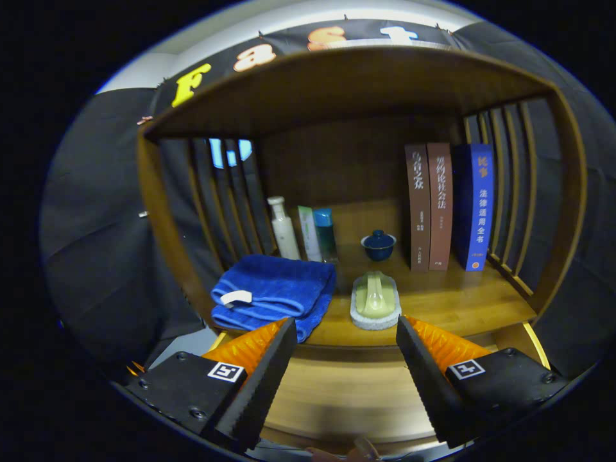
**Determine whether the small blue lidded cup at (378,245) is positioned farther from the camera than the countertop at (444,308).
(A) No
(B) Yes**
(B) Yes

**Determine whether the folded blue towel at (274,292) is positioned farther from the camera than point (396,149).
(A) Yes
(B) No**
(B) No

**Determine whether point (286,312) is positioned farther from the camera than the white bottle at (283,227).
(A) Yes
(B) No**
(B) No

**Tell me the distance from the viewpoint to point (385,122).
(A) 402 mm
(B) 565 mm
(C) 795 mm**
(A) 402 mm

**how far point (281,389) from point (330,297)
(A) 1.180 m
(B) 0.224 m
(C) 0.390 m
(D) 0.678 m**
(B) 0.224 m

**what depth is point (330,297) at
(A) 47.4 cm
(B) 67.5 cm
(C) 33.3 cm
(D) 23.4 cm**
(C) 33.3 cm

